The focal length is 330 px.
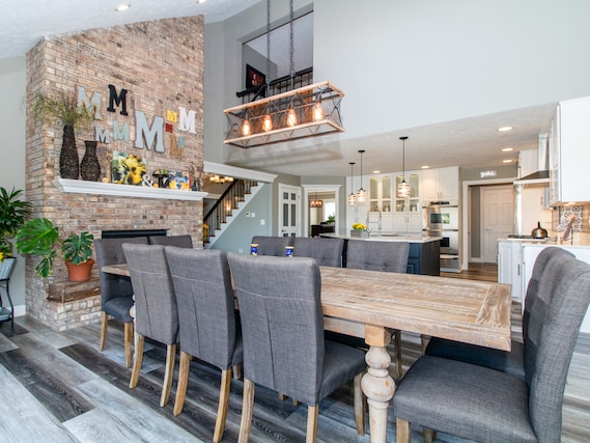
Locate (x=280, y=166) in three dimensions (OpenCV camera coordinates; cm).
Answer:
(-33, -123, 726)

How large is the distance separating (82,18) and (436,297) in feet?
14.5

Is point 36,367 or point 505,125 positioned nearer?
point 36,367

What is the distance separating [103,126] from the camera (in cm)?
400

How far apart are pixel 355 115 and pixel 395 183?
4.03 metres

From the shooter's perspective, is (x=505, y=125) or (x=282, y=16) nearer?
(x=505, y=125)

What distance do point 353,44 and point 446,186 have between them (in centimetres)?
421

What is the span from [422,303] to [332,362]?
49cm

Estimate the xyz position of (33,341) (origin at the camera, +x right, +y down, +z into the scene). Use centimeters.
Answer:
(-244, 112, 294)

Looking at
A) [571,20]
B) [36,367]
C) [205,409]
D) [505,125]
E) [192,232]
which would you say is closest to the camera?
[205,409]

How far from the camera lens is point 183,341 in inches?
72.2

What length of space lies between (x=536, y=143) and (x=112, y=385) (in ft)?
21.4

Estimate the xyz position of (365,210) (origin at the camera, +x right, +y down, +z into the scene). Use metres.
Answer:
(1.88, -0.31, 8.82)

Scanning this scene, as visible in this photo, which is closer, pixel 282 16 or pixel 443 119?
pixel 443 119

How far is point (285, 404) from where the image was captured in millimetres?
1976

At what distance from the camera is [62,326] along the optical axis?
3.26 meters

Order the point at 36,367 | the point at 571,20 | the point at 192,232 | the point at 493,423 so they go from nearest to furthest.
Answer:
the point at 493,423, the point at 36,367, the point at 571,20, the point at 192,232

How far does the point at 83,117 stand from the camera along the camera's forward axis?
3.69 m

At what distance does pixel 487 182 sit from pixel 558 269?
7.39 metres

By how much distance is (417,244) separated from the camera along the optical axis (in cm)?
464

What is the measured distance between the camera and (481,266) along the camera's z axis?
8119 mm

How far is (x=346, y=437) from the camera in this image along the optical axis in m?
1.69

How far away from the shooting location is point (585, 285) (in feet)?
3.32
